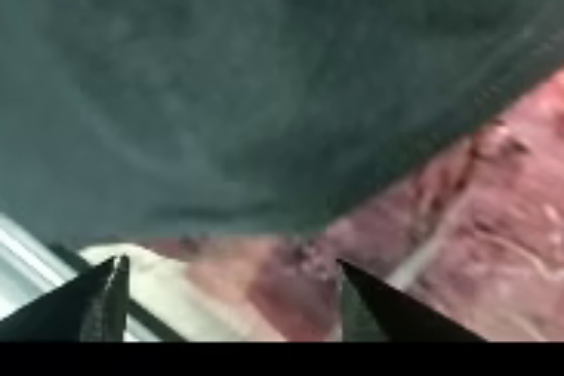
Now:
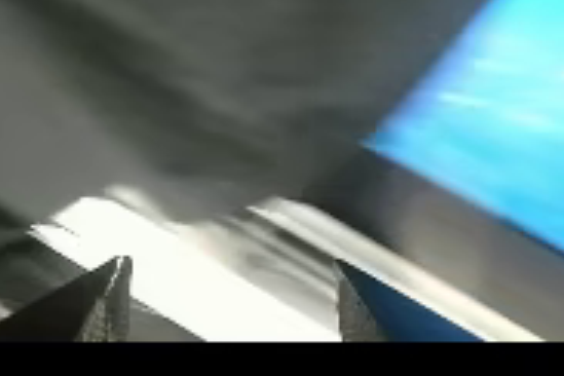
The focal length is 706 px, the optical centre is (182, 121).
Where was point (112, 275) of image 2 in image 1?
on the gripper
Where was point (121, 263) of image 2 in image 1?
on the gripper
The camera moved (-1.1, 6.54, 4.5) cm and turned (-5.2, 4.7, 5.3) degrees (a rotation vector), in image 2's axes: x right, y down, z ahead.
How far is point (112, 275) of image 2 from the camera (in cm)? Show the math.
In image 1: it moves with the camera, so can't triangulate
Depth ≈ 14.4 cm
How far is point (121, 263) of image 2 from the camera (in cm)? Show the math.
In image 1: it moves with the camera, so can't triangulate
Depth ≈ 15.4 cm
